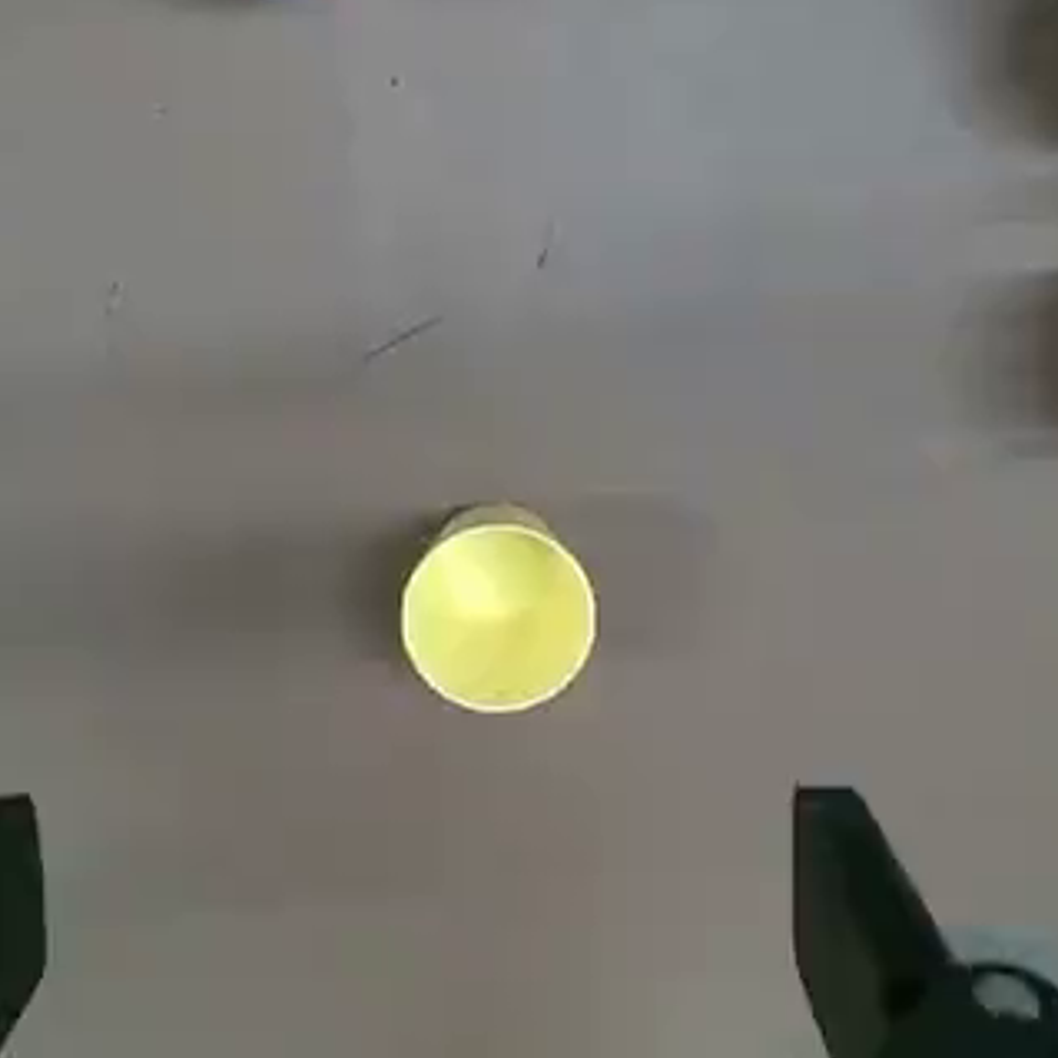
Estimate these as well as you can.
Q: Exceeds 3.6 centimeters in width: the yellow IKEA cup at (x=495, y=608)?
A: Yes.
